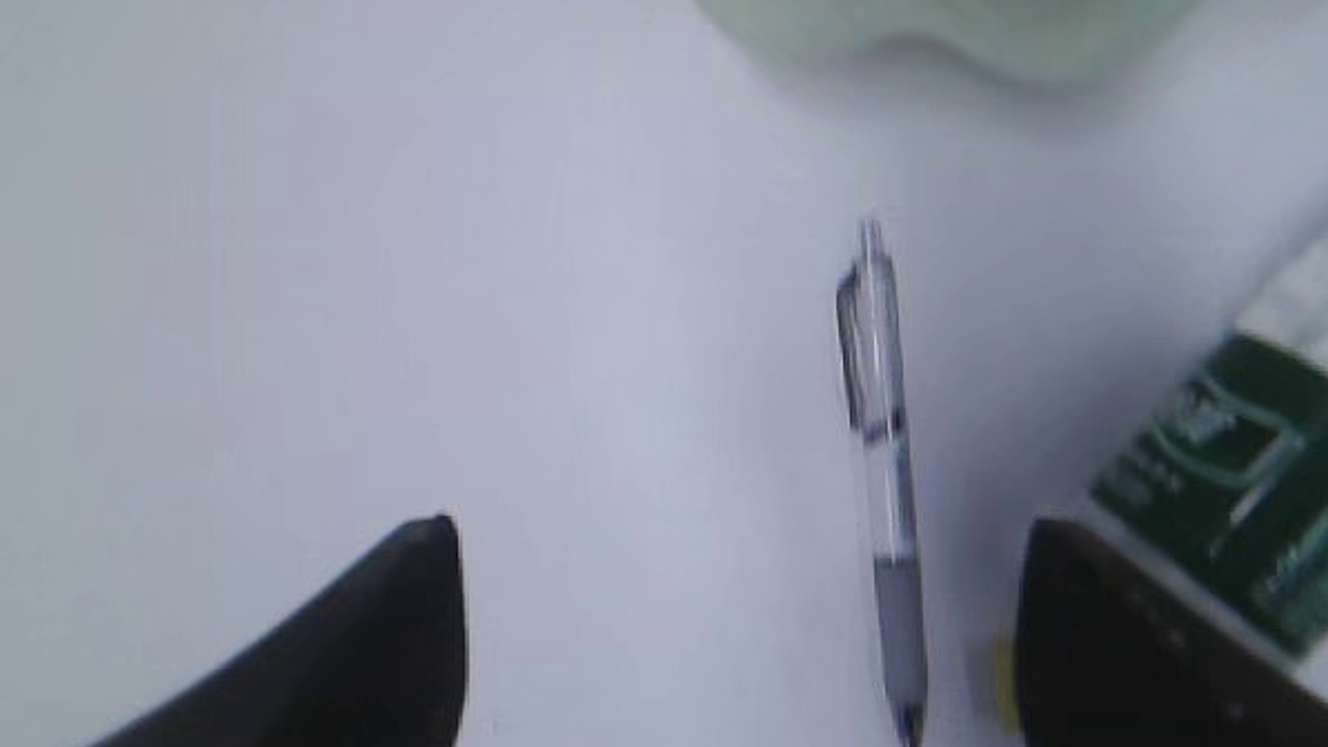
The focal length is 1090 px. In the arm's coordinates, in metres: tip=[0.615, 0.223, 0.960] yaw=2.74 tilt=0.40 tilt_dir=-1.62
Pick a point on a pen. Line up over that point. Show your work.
Pen: pixel (868, 310)
Spot straight below the gripper: (817, 425)
Gap right in the picture ≈ 0.014 m
Gap up in the picture ≈ 0.032 m
Picture right, in the arm's axes = (cos(yaw), sin(yaw)) = (cos(2.74), sin(2.74)) = (-0.920, 0.391)
Picture up, in the arm's axes = (-sin(yaw), cos(yaw)) = (-0.391, -0.920)
Move = gap right × picture right + gap up × picture up = 0.014 × (-0.920, 0.391) + 0.032 × (-0.391, -0.920) = (-0.025, -0.024) m
Target = tip + move = (0.615, 0.223) + (-0.025, -0.024) = (0.590, 0.199) m
Length of the move = √((-0.025)² + (-0.024)²) = 0.035 m
Already lined up (within 0.02 m)? 0.035 ≥ 0.02, so no
